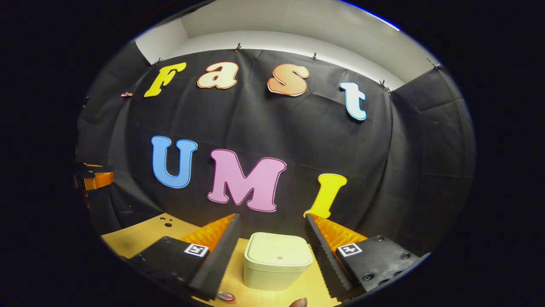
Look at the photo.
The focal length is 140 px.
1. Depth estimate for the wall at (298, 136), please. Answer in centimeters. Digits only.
59.6
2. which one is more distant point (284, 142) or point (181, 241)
point (284, 142)
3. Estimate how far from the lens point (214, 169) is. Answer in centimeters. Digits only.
59.3
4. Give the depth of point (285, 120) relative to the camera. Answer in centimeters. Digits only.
59.8
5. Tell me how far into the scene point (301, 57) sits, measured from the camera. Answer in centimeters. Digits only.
63.2
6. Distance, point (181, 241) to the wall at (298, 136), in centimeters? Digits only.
58.9
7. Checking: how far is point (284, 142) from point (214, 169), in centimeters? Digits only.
35.2
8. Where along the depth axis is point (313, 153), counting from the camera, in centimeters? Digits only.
59.7
